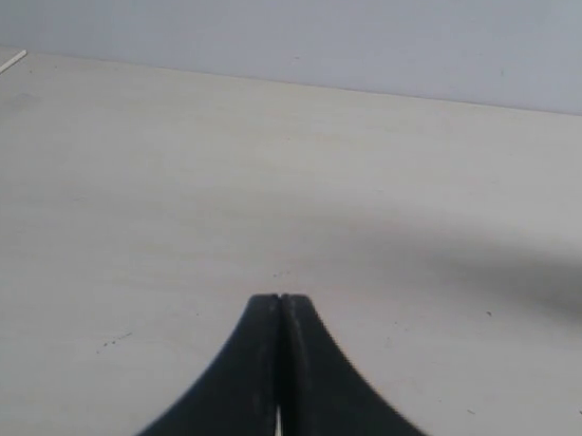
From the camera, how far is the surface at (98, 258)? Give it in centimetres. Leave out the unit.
38.0
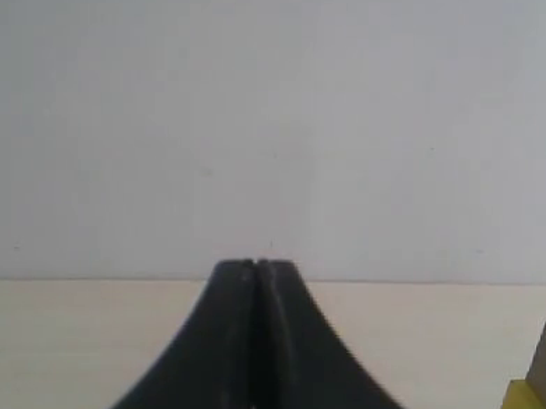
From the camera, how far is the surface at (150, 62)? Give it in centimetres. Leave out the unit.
59.8
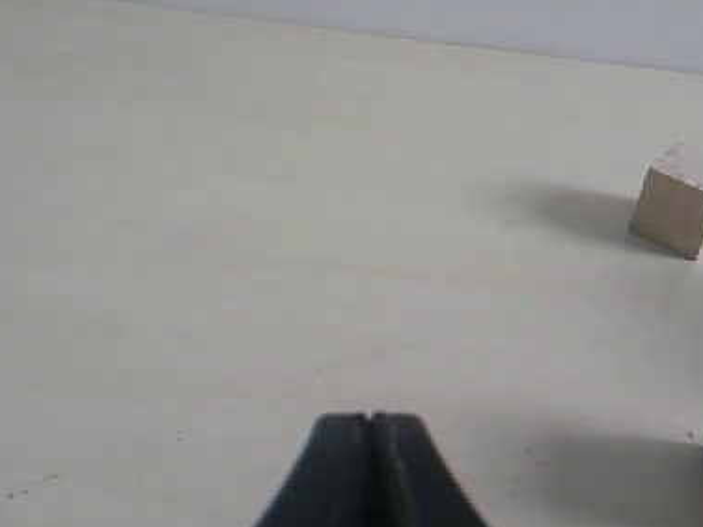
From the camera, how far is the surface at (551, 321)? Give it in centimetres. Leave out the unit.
42.3
